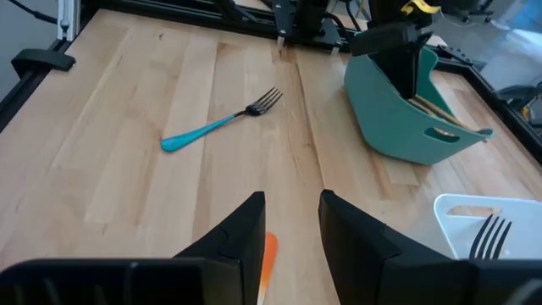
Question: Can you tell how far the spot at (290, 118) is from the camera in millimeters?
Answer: About 378 millimetres.

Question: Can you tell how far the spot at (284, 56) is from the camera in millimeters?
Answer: About 479 millimetres.

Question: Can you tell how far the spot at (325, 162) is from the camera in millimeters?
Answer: About 340 millimetres.

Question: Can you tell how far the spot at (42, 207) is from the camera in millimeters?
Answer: About 233 millimetres.

